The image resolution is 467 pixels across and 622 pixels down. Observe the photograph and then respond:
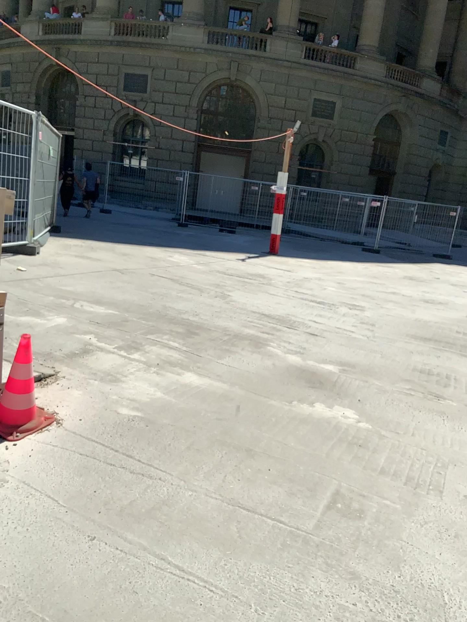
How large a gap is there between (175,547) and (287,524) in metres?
0.47

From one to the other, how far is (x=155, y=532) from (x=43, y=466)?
2.17ft

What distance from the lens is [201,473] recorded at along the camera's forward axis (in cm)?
239

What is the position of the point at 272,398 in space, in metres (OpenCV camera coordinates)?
(0.24, 0.58, 3.36)

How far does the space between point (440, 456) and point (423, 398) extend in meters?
0.97

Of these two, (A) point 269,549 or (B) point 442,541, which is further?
(B) point 442,541

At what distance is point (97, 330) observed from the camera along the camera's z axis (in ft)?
14.1

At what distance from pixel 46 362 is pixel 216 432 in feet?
4.46

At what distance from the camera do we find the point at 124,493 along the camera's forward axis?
2193mm

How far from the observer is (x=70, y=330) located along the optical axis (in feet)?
13.6

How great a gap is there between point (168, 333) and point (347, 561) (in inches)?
113

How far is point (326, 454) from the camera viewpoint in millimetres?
2703

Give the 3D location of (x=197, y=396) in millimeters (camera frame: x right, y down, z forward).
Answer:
(-234, 543, 3252)

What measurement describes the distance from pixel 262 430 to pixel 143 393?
0.79 meters

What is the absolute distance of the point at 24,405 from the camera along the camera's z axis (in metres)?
2.59

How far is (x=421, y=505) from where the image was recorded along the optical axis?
2340 millimetres

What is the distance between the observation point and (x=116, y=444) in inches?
101

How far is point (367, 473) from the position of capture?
2559mm

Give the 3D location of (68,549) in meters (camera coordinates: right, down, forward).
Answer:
(-0.59, 0.85, 1.85)
